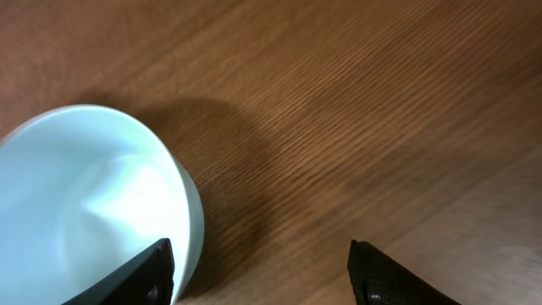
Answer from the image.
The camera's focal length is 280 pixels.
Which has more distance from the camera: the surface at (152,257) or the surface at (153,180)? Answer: The surface at (153,180)
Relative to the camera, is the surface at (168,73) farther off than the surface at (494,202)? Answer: Yes
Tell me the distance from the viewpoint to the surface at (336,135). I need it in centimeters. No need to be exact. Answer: About 16 cm
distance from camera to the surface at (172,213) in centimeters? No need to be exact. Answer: About 16 cm
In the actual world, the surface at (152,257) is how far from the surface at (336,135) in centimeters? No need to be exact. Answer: About 12 cm
